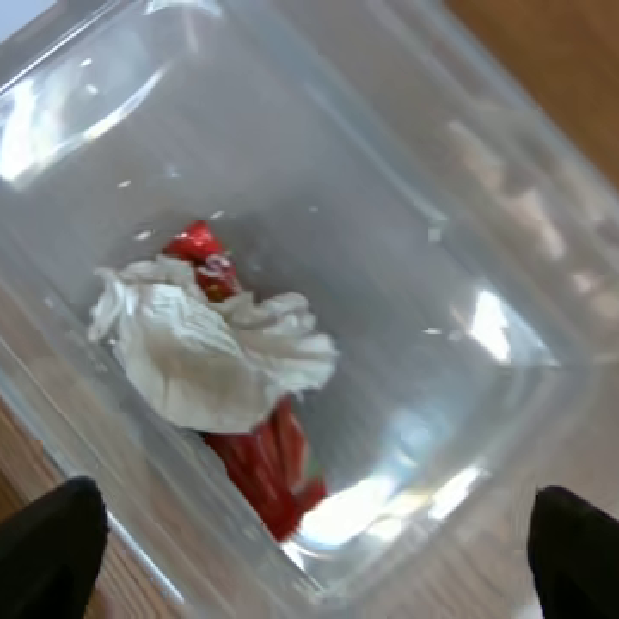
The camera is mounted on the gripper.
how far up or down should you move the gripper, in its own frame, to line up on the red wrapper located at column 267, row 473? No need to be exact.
4 in down
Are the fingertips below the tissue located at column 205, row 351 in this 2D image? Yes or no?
yes
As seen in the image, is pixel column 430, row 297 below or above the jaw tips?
above
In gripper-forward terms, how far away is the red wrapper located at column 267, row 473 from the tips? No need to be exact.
about 4 in
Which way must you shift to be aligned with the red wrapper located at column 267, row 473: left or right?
left
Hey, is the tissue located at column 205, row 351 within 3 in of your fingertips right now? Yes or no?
no
